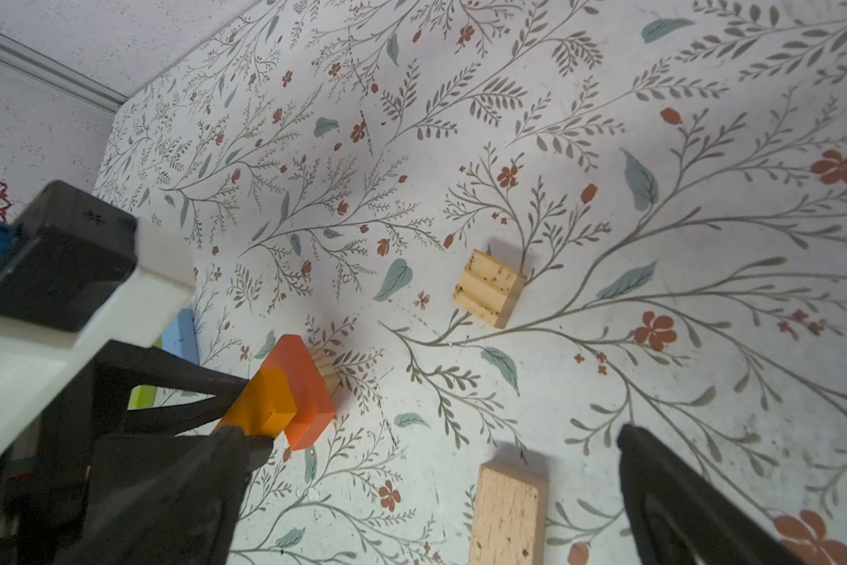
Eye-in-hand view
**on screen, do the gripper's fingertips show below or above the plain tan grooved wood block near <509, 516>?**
above

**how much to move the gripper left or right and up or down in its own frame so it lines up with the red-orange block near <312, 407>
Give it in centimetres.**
6.9 centimeters left and 10.1 centimeters down

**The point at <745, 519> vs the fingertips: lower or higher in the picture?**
lower

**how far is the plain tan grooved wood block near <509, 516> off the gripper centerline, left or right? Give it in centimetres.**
3.4 centimeters right

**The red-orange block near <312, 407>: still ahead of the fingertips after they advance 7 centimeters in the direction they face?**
yes

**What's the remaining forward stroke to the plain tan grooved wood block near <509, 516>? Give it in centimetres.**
approximately 3.7 centimeters

